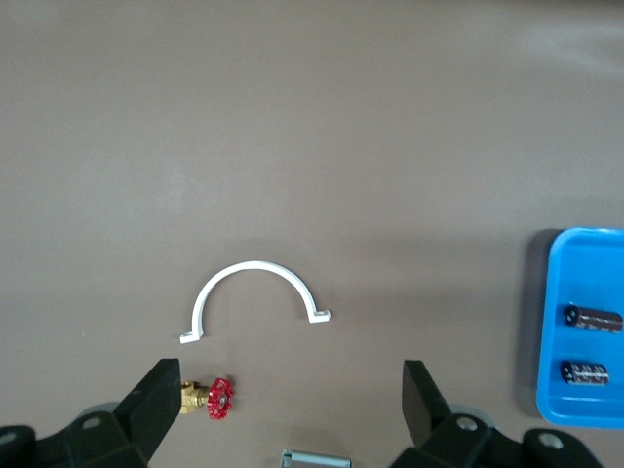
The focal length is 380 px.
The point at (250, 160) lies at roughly 20.0 inches from the camera.
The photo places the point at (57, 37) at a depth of 19.6 inches.
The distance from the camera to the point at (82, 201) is 20.0 inches.
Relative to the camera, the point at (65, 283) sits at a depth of 20.2 inches.
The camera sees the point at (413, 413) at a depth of 5.2 inches.
